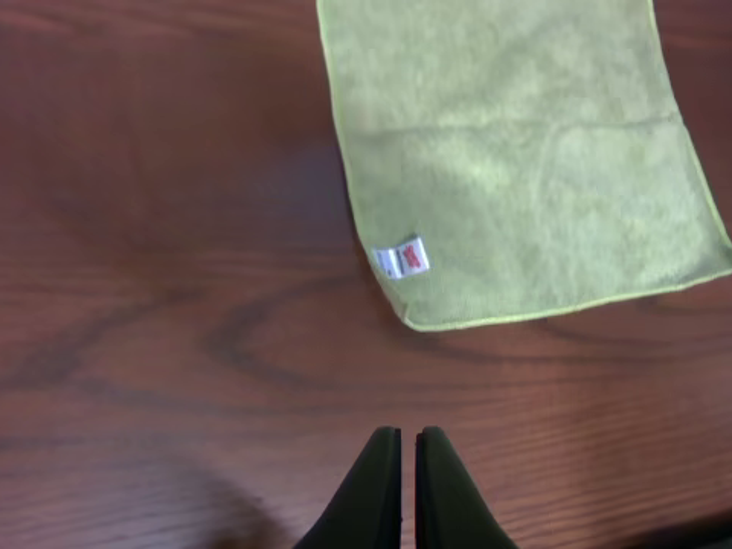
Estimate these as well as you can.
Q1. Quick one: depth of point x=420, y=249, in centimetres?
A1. The depth is 33.4cm.

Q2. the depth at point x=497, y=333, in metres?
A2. Somewhere near 0.331m.

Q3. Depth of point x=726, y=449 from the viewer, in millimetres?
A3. I'd estimate 336mm.

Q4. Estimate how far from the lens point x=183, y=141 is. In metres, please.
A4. The depth is 0.330m.

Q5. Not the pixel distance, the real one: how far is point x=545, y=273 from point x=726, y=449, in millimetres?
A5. Somewhere around 184mm.

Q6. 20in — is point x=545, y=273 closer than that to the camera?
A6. yes

